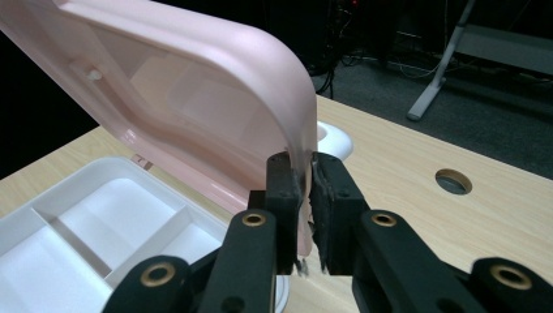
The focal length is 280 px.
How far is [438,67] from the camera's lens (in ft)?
5.40

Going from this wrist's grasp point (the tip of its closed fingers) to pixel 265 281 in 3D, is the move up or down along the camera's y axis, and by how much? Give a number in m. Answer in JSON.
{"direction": "down", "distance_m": 0.016}

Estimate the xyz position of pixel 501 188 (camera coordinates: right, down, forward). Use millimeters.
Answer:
(322, 46, 402)

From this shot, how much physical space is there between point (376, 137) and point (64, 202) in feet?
1.42

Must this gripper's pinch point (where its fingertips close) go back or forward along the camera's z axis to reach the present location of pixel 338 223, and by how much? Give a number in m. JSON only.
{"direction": "back", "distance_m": 0.036}

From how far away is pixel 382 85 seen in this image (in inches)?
69.42

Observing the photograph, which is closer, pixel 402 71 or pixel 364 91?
pixel 364 91

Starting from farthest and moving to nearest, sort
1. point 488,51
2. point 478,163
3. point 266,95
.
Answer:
1. point 488,51
2. point 478,163
3. point 266,95

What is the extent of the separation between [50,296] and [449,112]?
179.1cm

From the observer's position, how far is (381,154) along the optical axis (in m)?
0.45

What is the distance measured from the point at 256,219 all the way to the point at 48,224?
0.789ft

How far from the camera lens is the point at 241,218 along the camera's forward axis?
0.07 m

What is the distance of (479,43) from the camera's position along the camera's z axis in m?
1.46

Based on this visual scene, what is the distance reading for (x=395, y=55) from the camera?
2.02 m

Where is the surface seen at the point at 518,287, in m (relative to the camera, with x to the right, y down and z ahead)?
(0.045, 0.024, 0.052)

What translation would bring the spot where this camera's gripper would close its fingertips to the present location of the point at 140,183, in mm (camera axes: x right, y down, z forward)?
(-140, 20, 160)

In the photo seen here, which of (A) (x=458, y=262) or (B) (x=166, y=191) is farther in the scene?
(A) (x=458, y=262)

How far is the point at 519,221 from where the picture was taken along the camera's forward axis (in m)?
0.36

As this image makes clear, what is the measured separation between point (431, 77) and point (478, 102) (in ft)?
1.06

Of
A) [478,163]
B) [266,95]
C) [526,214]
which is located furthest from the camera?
[478,163]

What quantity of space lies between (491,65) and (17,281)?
91.77 inches

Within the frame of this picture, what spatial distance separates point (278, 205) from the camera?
7.6cm

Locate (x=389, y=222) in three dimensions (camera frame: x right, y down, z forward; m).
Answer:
(0.028, 0.016, 0.069)

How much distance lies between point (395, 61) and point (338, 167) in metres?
2.14

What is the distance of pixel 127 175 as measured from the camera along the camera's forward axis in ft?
0.91

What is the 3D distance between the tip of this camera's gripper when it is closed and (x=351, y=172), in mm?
331

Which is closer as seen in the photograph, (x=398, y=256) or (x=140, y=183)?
(x=398, y=256)
